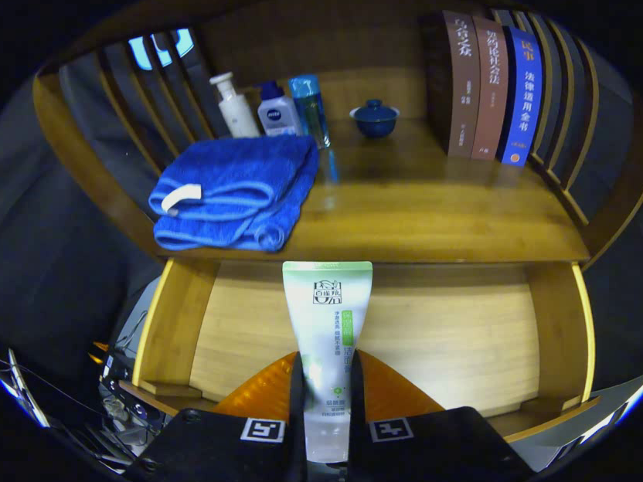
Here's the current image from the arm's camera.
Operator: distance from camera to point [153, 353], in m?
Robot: 0.232
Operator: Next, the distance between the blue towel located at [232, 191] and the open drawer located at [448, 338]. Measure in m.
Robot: 0.316
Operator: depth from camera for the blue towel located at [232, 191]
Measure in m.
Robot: 0.243
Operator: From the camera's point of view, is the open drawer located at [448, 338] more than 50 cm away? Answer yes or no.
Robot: no
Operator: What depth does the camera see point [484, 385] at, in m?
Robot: 0.209
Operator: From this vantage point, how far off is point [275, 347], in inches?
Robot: 11.7
